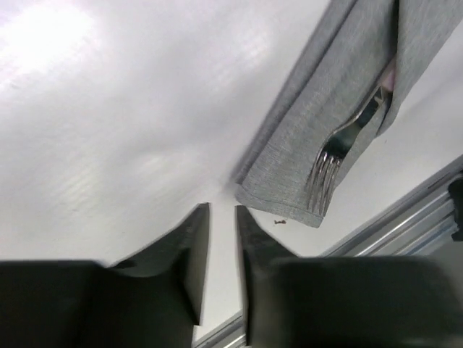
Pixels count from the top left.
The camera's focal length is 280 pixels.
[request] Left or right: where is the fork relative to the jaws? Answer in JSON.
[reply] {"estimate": "right"}
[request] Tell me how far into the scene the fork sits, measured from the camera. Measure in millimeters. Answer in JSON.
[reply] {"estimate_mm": 210}
